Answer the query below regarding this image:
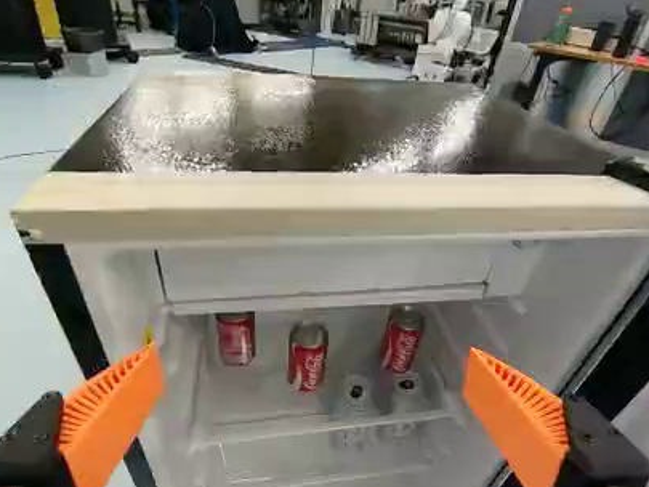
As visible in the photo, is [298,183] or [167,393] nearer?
[298,183]

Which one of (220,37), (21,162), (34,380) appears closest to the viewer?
(34,380)

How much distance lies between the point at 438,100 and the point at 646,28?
3.032m

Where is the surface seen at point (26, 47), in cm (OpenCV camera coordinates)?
(-275.4, -180.8, 356.8)

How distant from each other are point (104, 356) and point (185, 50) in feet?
20.383

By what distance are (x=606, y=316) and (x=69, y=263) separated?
1.394 ft

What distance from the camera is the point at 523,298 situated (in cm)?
44.0

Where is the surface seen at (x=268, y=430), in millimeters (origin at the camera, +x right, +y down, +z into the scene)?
(-82, 272, 539)

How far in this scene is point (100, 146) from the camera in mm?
279

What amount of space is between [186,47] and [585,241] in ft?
20.504

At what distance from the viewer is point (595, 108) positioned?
2915 millimetres

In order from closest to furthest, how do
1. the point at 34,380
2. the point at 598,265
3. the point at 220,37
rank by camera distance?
1. the point at 598,265
2. the point at 34,380
3. the point at 220,37

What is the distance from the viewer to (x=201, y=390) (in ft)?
1.852

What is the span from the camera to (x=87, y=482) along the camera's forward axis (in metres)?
0.114

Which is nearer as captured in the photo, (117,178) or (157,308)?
(117,178)

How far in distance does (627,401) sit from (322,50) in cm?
697.5

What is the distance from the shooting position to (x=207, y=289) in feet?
1.153

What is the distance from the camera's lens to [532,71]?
9.770ft

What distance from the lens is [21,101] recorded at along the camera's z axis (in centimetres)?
305.3

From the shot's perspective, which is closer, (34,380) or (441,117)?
(441,117)

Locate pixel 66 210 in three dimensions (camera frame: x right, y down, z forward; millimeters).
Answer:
(-138, -17, 204)

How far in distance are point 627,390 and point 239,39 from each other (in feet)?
20.749

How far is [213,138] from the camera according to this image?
310 millimetres
